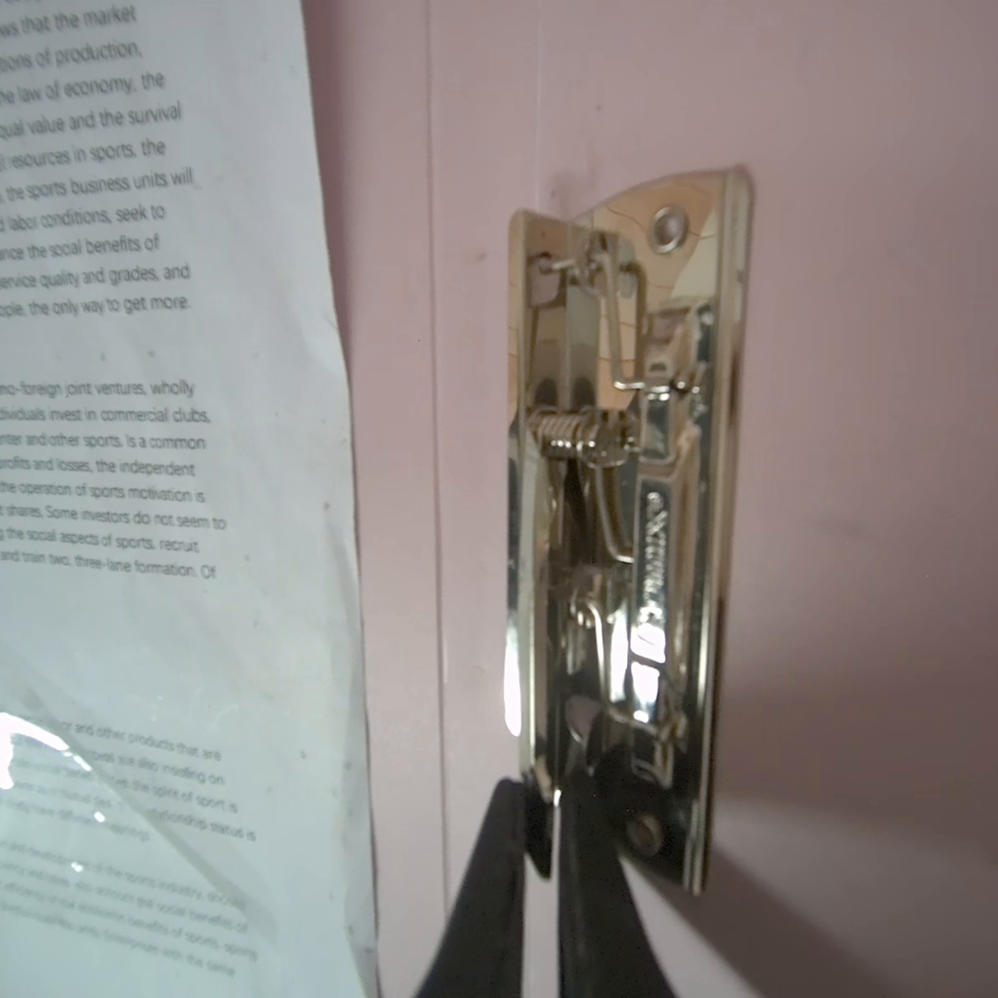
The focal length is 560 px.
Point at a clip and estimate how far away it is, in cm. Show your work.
Location: (626, 289)
Opposite edges: (596, 783), (632, 190)
Span in pixels = √((632 − 596)² + (783 − 190)²) = 594 px
Real span ≈ 8.3 cm
Depth = focal length × real span ÷ span in pixels = 560 × 8.3 ÷ 594 = 7.8 cm
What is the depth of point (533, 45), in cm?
8.3
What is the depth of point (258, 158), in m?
0.10
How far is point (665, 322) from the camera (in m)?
0.07
